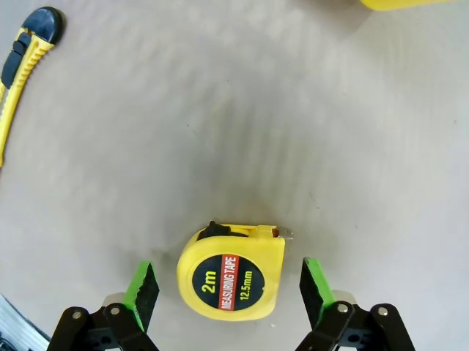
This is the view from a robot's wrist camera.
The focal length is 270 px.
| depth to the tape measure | 13.4 cm |
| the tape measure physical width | 5.5 cm |
